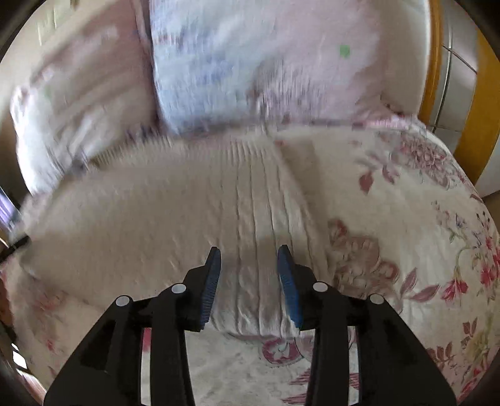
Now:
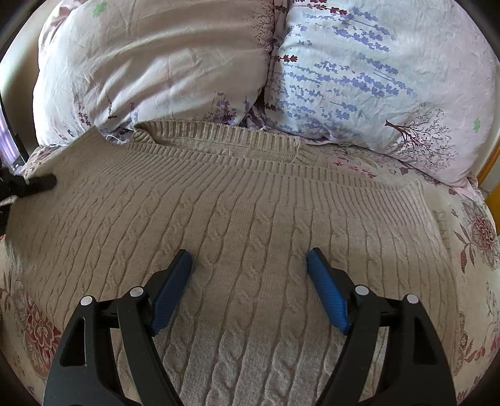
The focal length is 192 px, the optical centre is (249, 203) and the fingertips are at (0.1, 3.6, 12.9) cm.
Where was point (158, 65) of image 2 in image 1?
[87, 119]
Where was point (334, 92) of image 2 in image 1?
[188, 96]
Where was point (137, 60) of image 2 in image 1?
[76, 119]
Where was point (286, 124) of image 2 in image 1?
[171, 131]
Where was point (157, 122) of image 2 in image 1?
[100, 155]
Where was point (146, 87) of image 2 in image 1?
[85, 134]
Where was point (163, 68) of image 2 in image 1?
[91, 120]
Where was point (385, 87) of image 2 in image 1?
[219, 73]
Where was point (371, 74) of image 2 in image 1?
[206, 71]
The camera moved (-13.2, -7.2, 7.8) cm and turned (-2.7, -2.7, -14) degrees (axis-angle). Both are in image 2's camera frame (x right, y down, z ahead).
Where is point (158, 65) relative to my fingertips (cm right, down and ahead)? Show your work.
In image 1: (87, 119)
Lens distortion: too large to triangulate
Depth by eye ≈ 15.4 cm
Right of the camera ≈ -10.2 cm
Down from the camera ≈ -15.4 cm
From the fingertips = (right, down, depth) - fingertips = (-10.2, -15.4, 15.4) - (0.1, 3.6, 12.9) = (-10.3, -19.0, 2.5) cm
Between the fingers? no
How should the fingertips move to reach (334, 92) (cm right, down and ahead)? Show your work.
In image 1: (188, 96)
Lens distortion: too large to triangulate
Depth by eye ≈ 17.1 cm
Right of the camera ≈ 9.4 cm
Down from the camera ≈ -12.3 cm
From the fingertips = (right, down, depth) - fingertips = (9.4, -12.3, 17.1) - (0.1, 3.6, 12.9) = (9.3, -15.9, 4.2) cm
Between the fingers? no
